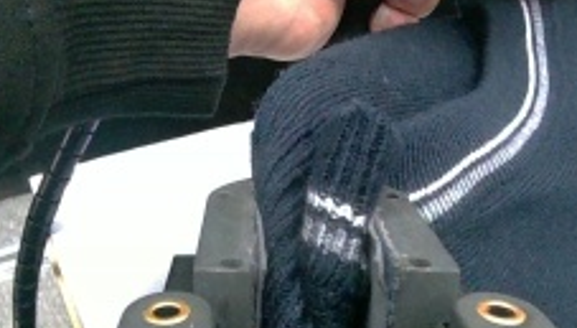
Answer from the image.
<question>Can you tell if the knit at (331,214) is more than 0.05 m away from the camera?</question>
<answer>yes</answer>
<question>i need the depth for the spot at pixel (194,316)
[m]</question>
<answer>0.069 m</answer>
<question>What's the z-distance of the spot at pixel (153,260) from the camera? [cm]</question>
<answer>23.8 cm</answer>
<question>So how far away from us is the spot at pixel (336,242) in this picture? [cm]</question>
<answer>9.5 cm</answer>
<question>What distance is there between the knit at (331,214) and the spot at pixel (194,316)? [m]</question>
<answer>0.035 m</answer>
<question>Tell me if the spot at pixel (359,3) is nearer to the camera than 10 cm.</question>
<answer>no</answer>
